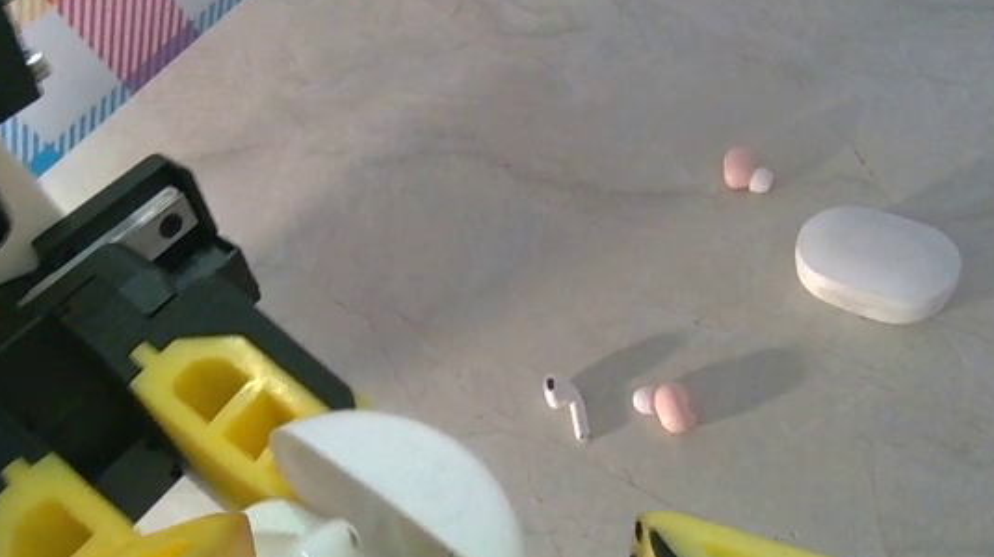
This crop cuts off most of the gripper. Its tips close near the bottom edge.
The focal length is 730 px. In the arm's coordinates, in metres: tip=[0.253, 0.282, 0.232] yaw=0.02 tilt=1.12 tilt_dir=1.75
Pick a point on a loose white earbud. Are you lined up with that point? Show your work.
Loose white earbud: at (576, 416)
Where the gripper would land if lowered straight down: (446, 554)
Gap right in the picture ≈ -0.008 m, ignoring height (the point only appears right of the landing spot because of the viewpoint)
Gap up in the picture ≈ 0.117 m
Picture right, in the arm's axes = (cos(yaw), sin(yaw)) = (cos(0.02), sin(0.02)) = (1.000, 0.020)
Picture up, in the arm's axes = (-sin(yaw), cos(yaw)) = (-0.020, 1.000)
Move = gap right · picture right + gap up · picture up = -0.008 · (1.000, 0.020) + 0.117 · (-0.020, 1.000) = (-0.010, 0.117) m
New position = tip + move = (0.253, 0.282) + (-0.010, 0.117) = (0.243, 0.399) m
Distance to move = √((-0.010)² + 0.117²) = 0.117 m
Lined up (within 0.02 m)? 0.117 ≥ 0.02, so no
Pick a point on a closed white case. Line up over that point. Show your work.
Closed white case: at (877, 262)
Where the gripper would land if lowered straight down: (446, 554)
Gap right in the picture ≈ 0.124 m
Gap up in the picture ≈ 0.152 m
Picture right, in the arm's axes = (cos(yaw), sin(yaw)) = (cos(0.02), sin(0.02)) = (1.000, 0.020)
Picture up, in the arm's axes = (-sin(yaw), cos(yaw)) = (-0.020, 1.000)
Move = gap right · picture right + gap up · picture up = 0.124 · (1.000, 0.020) + 0.152 · (-0.020, 1.000) = (0.121, 0.154) m
New position = tip + move = (0.253, 0.282) + (0.121, 0.154) = (0.374, 0.436) m
Distance to move = √(0.121² + 0.154²) = 0.196 m
Already lined up (within 0.02 m)? 0.196 ≥ 0.02, so no
